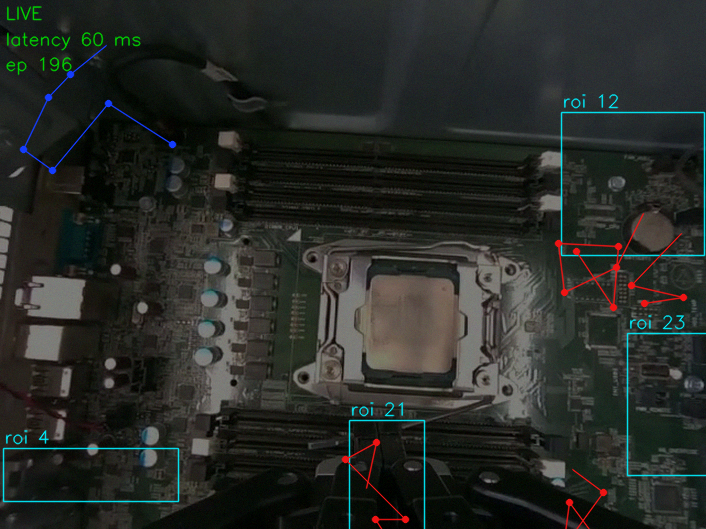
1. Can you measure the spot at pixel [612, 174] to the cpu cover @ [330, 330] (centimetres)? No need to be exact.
Straight line: 16 centimetres.
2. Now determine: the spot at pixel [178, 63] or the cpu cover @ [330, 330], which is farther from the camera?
The cpu cover @ [330, 330] is deeper.
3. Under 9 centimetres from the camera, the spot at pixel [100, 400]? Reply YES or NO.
NO
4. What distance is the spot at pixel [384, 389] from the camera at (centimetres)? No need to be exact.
20 centimetres or so.
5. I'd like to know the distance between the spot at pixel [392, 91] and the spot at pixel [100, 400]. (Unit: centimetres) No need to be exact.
Estimated: 19 centimetres.
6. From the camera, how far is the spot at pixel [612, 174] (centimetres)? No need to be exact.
The spot at pixel [612, 174] sits about 21 centimetres away.
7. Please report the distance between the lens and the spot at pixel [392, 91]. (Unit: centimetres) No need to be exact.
18 centimetres or so.
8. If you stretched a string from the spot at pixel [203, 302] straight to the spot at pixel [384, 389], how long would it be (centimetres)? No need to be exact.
approx 9 centimetres
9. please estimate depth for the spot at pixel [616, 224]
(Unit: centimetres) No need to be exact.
21 centimetres from the camera.
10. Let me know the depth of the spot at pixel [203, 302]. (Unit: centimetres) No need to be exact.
The depth is 20 centimetres.
